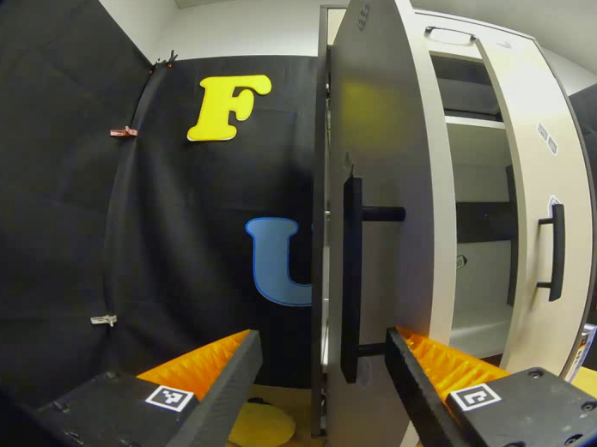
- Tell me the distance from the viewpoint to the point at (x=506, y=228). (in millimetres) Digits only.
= 594
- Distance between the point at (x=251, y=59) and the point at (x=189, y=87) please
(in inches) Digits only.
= 11.5
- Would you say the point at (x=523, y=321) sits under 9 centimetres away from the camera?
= no
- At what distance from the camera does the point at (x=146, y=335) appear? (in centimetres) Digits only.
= 78.3
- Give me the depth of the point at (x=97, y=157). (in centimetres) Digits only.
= 69.0
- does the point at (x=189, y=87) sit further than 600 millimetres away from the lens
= yes
